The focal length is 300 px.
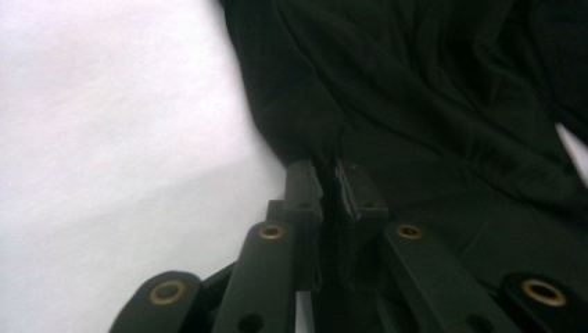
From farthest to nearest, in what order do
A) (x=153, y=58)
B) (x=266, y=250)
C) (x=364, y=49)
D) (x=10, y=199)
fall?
(x=364, y=49)
(x=153, y=58)
(x=10, y=199)
(x=266, y=250)

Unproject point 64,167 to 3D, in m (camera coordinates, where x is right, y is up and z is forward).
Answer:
(-0.076, 0.000, 0.098)

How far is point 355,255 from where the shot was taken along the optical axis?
0.076m

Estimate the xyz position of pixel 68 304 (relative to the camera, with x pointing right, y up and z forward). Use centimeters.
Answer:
(-6.7, -4.1, 8.8)

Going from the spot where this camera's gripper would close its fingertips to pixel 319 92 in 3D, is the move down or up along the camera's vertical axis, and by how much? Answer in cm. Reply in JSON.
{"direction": "up", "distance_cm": 3.9}

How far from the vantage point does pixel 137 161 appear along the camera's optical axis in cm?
10.7

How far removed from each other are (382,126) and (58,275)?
137mm

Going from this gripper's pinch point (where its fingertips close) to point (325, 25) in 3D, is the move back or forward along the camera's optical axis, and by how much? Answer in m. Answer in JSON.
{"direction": "forward", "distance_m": 0.026}

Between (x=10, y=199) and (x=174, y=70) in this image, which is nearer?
(x=10, y=199)

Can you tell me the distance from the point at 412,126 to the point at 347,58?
0.157ft

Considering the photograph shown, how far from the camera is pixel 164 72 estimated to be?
12.0 centimetres

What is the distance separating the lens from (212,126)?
120 millimetres

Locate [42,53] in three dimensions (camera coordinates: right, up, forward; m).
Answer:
(-0.090, 0.041, 0.107)

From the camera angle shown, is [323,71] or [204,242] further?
[323,71]

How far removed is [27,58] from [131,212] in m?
0.066

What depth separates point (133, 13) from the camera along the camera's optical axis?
123 mm

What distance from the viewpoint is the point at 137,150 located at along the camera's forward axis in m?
0.108

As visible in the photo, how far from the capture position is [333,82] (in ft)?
0.451

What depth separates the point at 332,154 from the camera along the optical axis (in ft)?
0.386

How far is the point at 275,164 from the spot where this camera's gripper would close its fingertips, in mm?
19

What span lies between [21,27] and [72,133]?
0.045 metres

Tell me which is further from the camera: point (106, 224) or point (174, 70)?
point (174, 70)

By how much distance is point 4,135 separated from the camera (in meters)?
0.096

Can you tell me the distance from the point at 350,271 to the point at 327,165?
0.046m

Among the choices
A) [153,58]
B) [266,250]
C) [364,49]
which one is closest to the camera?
[266,250]

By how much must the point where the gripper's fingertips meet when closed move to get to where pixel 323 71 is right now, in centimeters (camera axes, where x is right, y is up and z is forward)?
(0.4, 5.0, 2.2)

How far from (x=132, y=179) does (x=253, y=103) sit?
0.051 metres
